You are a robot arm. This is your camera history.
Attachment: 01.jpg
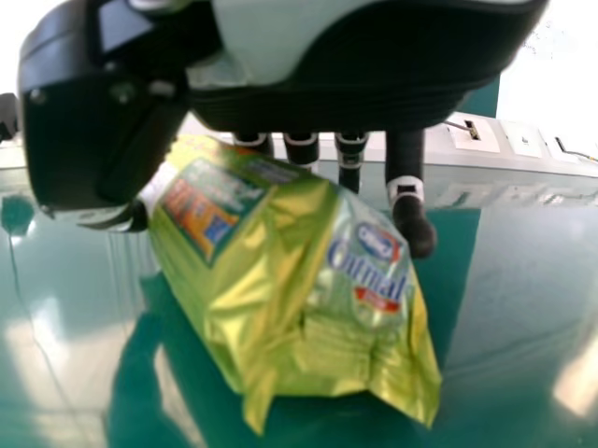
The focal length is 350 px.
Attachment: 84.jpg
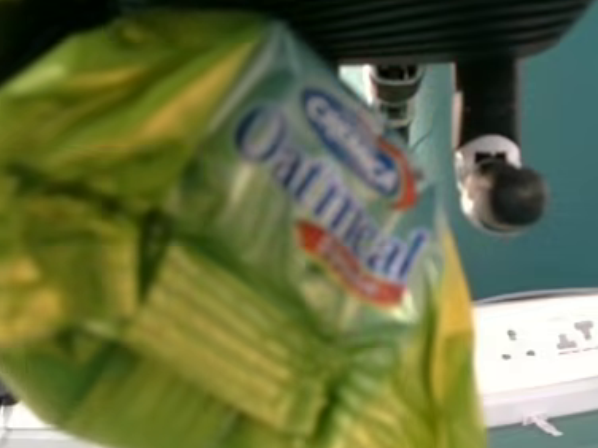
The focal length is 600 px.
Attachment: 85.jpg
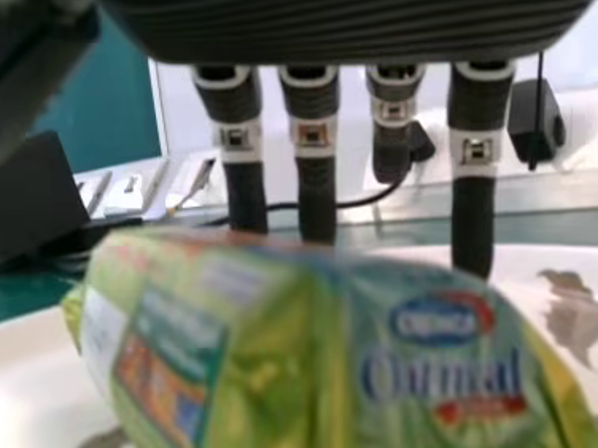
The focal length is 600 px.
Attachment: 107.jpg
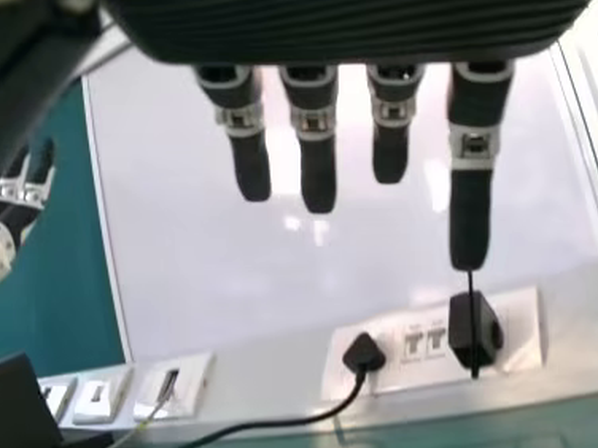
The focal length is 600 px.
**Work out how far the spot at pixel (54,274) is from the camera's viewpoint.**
1.082 meters

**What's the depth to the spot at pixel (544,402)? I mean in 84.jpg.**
0.487 meters

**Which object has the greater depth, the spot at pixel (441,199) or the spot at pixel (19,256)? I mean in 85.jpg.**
the spot at pixel (19,256)

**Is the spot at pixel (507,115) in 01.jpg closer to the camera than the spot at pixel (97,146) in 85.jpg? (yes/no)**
yes

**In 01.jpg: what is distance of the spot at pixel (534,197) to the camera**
0.529 meters

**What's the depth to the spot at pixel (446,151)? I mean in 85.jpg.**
0.538 meters

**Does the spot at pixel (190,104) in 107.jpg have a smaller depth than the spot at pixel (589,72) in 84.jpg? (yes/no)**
no

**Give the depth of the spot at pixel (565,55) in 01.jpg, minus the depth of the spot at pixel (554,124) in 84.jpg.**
0.146 meters

